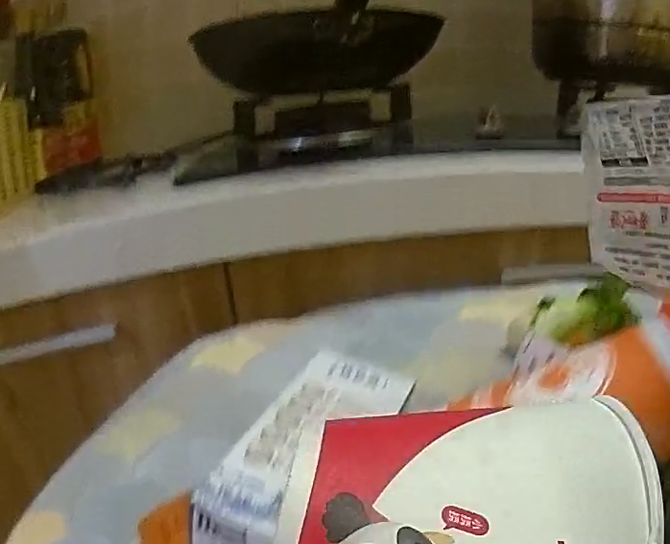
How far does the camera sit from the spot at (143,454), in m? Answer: The depth is 0.320 meters.
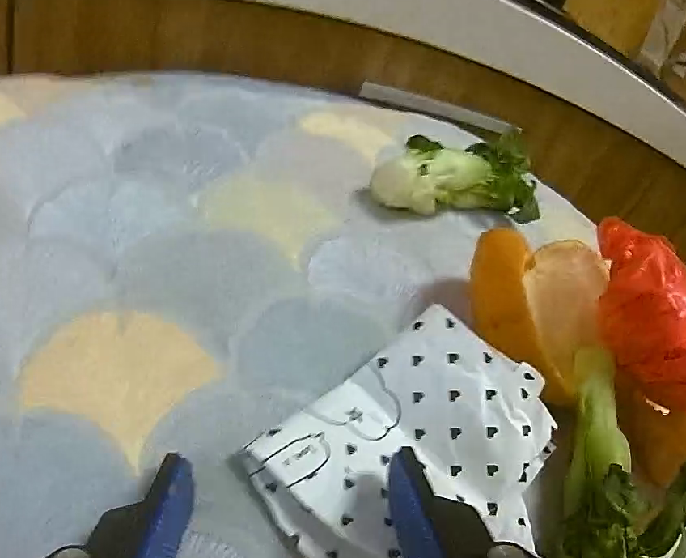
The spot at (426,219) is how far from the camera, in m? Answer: Depth: 0.237 meters.
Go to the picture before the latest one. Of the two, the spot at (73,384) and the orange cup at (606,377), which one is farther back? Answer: That's the spot at (73,384).
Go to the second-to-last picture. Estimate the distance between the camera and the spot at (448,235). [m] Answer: The camera is 0.482 meters from the spot at (448,235).
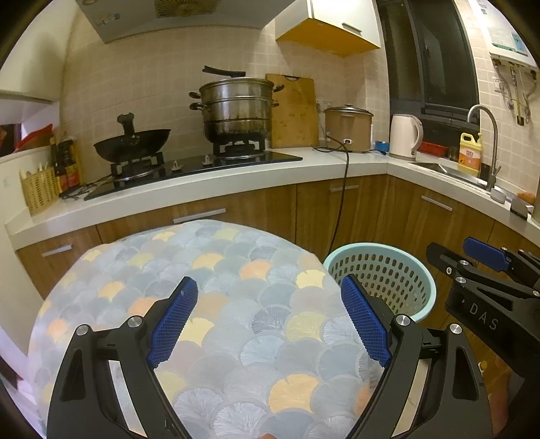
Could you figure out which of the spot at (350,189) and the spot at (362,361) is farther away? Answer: I think the spot at (350,189).
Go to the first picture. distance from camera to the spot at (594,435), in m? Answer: Looks like 0.103 meters.
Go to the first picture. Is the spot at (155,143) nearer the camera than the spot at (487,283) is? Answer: no
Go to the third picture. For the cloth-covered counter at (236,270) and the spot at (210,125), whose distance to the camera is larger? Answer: It would be the spot at (210,125).
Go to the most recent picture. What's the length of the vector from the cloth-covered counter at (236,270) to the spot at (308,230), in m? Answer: Just about 0.424 meters.
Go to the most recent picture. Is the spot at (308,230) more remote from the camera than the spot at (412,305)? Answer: yes
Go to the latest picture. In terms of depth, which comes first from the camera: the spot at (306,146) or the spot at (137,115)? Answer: The spot at (137,115).
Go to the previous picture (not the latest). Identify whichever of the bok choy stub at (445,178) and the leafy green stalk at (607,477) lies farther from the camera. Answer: The bok choy stub sits farther back.
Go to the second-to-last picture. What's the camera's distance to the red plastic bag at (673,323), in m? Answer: Maybe 0.140 meters.
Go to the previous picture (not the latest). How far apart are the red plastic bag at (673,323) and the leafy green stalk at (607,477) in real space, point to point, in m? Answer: Around 0.055 meters.
